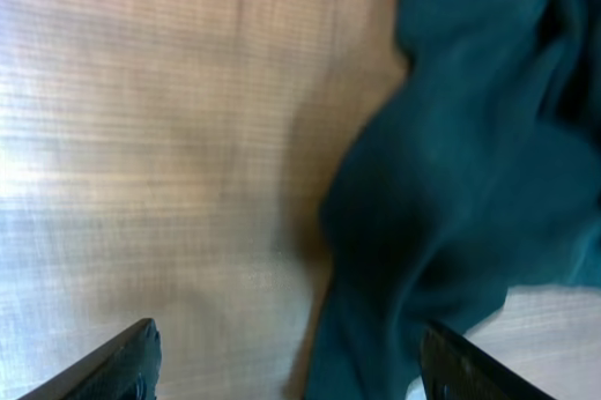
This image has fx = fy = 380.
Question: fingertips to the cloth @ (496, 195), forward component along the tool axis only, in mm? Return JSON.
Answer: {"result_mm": 82}

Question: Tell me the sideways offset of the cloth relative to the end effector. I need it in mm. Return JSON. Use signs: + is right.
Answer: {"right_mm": 93}

